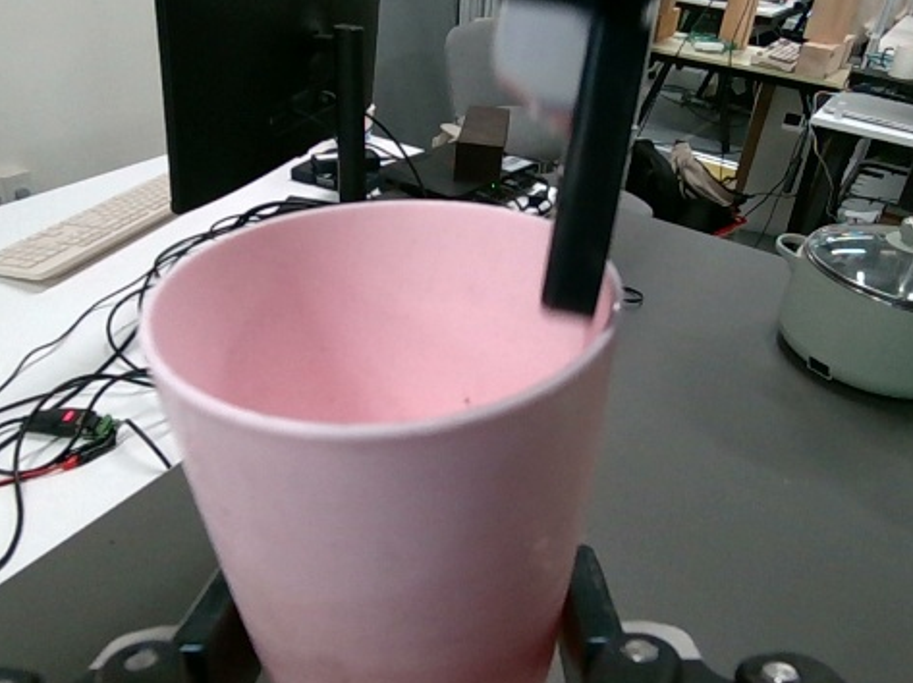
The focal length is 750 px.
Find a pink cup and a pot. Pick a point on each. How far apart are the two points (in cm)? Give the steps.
Pink cup: at (423, 566), depth ≈ 9.4 cm
Pot: at (894, 313), depth ≈ 84.2 cm
Difference across the image ≈ 49.8 cm
Depth difference = 84.2 - 9.4 = 74.8 cm
Straight-line distance = sqrt(difference across the image^2 + depth difference^2) = sqrt(49.8^2 + 74.8^2) = 89.9 cm
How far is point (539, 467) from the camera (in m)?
0.092
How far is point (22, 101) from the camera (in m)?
2.160
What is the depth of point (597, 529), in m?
0.702
